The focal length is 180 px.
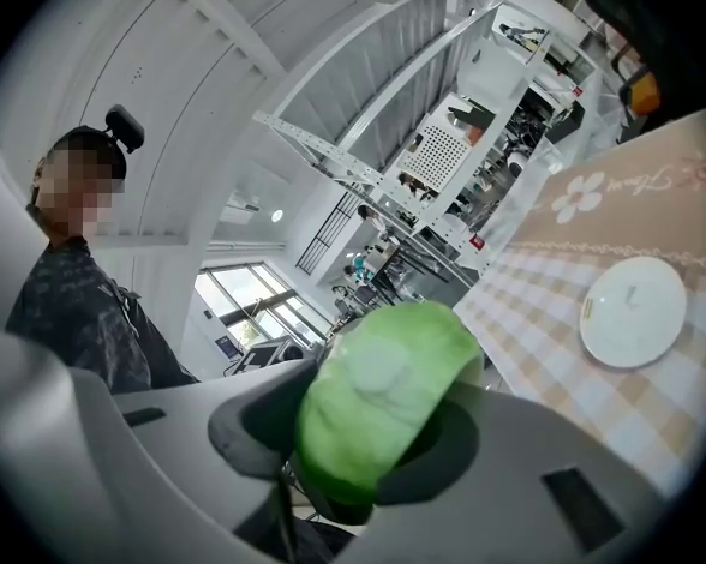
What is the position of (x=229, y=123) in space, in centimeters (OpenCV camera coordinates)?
(-110.6, -143.7, 109.6)

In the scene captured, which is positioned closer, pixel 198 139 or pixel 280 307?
pixel 198 139

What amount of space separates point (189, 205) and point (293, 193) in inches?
226.17

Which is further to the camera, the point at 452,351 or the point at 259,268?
the point at 259,268

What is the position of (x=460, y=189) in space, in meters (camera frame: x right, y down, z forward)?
(0.372, -0.315, 0.531)

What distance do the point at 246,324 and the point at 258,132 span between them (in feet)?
13.676

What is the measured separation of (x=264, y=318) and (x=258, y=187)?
13.525 ft

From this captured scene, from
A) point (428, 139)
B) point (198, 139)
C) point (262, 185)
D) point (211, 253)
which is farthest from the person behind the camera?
point (262, 185)

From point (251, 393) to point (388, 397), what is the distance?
0.177 ft

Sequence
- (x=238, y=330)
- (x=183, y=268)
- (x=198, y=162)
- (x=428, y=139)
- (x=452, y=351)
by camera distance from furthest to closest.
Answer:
(x=238, y=330) → (x=183, y=268) → (x=198, y=162) → (x=428, y=139) → (x=452, y=351)

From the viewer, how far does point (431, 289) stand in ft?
7.661

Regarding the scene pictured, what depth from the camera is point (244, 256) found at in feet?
18.335

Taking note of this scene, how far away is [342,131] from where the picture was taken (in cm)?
108.9

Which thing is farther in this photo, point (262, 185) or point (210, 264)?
point (262, 185)

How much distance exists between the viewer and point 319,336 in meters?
5.534

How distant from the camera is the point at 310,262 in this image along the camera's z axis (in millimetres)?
7297

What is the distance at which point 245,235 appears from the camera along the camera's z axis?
5.699 meters

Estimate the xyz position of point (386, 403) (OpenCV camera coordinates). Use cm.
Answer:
(1.4, 5.0, 6.7)

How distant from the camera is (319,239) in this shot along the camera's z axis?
22.810 feet

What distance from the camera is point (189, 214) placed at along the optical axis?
1389mm

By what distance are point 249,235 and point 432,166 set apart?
22.221 ft

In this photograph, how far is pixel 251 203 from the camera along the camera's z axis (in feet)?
16.696

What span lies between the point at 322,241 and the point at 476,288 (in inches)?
269.15
